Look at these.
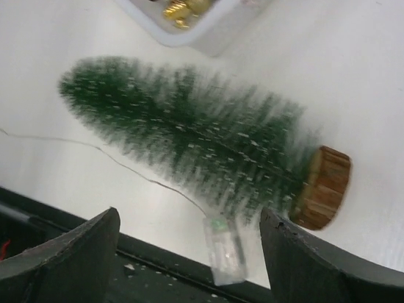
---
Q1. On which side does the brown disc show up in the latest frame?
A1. Right

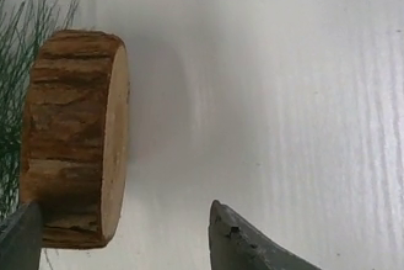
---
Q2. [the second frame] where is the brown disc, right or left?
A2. Left

